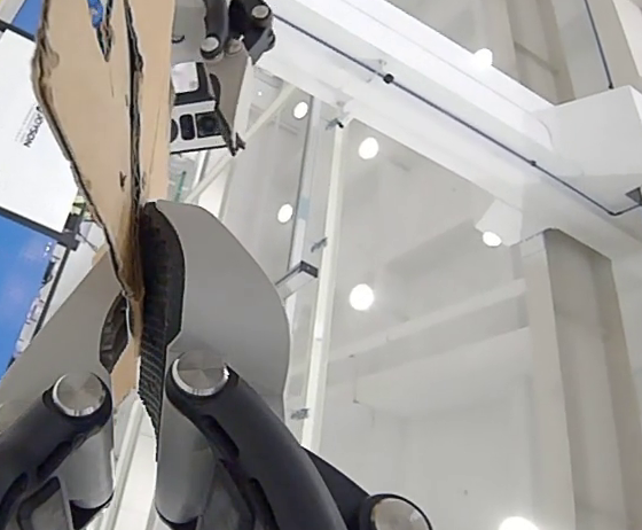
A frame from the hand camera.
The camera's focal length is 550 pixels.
Tell me the distance from the viewpoint to the spot at pixel <568, 157>. [meters] Number only.
=> 3.58
Need depth of the spot at pixel <10, 147> from the camera. [meters] Number only.
=> 2.62
the depth at the spot at pixel <352, 30>? [meters] Number only.
=> 3.41
Depth to the spot at pixel <17, 334>, please. [meters] Number only.
=> 2.45
Tell me the distance from the viewpoint to the spot at pixel <581, 152>. [meters] Number only.
=> 3.53
Let me know whether the spot at pixel <85, 373> is farther from the camera than 0.04 metres. Yes or no?
=> yes
